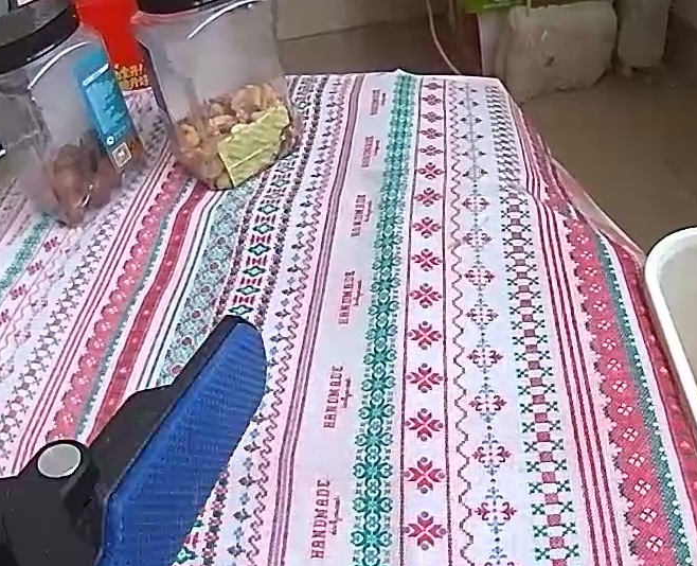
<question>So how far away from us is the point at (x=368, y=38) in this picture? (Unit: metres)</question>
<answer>1.276</answer>
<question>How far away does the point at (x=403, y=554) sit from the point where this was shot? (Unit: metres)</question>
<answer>0.277</answer>
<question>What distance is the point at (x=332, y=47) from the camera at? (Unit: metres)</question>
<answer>1.280</answer>
